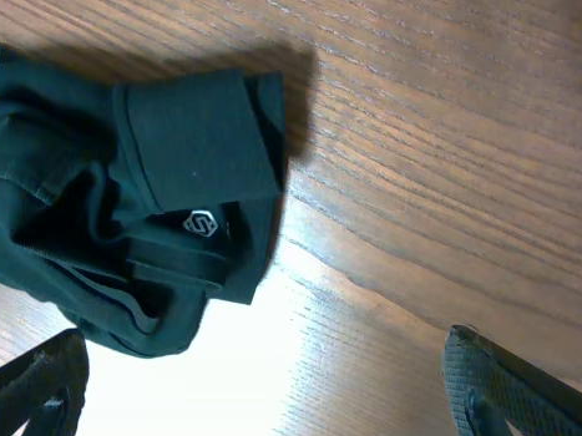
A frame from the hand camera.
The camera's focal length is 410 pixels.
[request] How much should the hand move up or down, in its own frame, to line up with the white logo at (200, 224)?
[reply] Down: 26 mm.
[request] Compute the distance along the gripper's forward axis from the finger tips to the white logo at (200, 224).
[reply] 125 mm.
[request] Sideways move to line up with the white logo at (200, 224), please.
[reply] Left: 34 mm.
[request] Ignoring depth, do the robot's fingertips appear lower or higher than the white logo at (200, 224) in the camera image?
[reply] Lower.
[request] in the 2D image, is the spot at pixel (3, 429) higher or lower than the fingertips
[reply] Lower.
